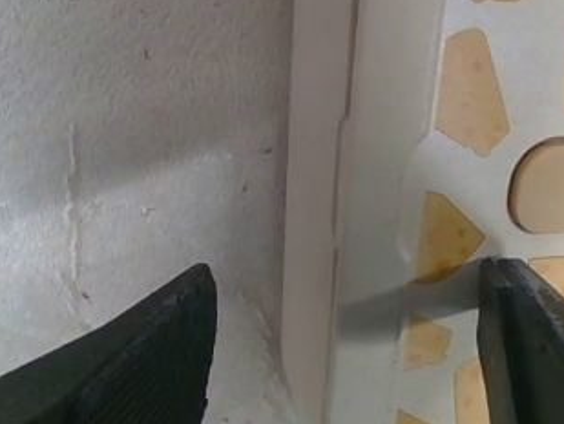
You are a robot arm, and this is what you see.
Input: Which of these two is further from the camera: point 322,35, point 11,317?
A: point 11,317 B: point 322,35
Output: A
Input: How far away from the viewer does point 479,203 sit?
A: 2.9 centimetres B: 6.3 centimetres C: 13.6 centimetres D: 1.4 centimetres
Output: C
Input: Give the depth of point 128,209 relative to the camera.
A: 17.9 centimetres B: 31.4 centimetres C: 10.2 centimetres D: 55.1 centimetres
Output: A
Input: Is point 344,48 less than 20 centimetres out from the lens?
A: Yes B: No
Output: A
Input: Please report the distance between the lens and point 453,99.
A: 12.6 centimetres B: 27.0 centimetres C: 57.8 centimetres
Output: A
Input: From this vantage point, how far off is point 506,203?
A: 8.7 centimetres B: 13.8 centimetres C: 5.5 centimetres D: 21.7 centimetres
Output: B
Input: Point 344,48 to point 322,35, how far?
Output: 1.4 centimetres
